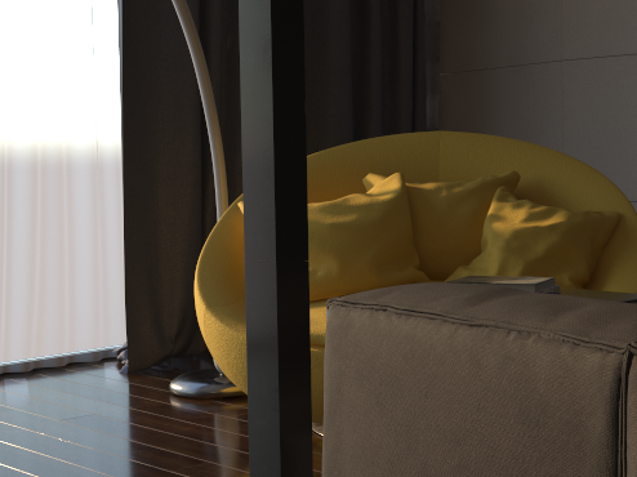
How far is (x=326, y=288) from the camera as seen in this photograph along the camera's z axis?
377 cm

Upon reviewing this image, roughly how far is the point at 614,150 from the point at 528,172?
1261 mm

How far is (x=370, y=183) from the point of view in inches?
166

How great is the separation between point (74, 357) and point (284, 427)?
11.2 feet

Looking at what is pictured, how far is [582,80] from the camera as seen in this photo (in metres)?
5.42

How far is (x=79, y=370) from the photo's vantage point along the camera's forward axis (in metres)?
5.22

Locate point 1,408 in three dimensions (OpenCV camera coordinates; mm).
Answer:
(-1115, 614, 4459)

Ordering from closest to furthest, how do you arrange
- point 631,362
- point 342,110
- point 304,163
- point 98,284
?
point 631,362
point 304,163
point 98,284
point 342,110

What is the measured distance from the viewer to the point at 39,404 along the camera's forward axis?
4.50 metres

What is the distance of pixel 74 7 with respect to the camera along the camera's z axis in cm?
529

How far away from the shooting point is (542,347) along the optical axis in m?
1.34

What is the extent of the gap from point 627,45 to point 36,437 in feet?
10.1

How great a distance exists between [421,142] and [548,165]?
514 millimetres

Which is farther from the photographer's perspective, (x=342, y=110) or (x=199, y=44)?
(x=342, y=110)

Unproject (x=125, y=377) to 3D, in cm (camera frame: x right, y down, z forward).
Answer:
(-78, 58, 501)

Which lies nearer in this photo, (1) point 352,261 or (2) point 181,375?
(1) point 352,261

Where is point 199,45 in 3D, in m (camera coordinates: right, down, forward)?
(-0.42, -0.70, 4.33)

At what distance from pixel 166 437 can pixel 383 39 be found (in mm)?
3027

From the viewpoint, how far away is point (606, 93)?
5306mm

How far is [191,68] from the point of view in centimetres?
520

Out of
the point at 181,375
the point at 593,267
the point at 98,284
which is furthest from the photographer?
the point at 98,284

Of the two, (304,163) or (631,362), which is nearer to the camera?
(631,362)

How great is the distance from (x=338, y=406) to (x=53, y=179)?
372 cm
